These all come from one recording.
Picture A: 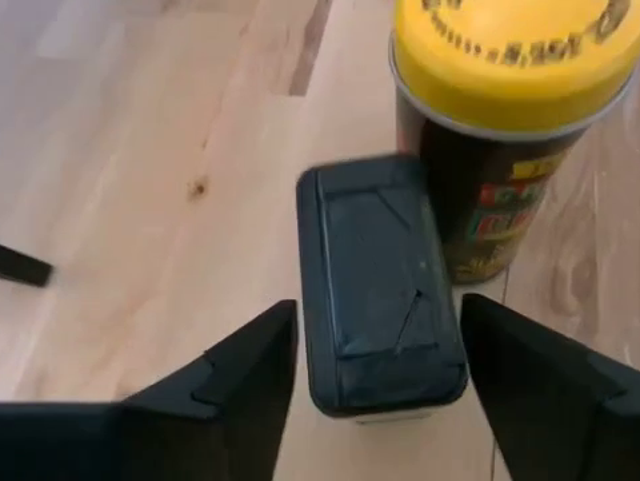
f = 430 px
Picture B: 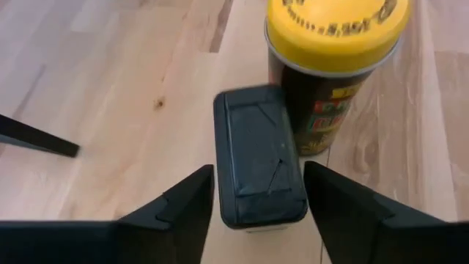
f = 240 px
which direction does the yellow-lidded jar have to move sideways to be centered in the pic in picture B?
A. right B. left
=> B
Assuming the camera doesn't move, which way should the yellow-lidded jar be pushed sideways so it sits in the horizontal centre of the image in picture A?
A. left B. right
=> A
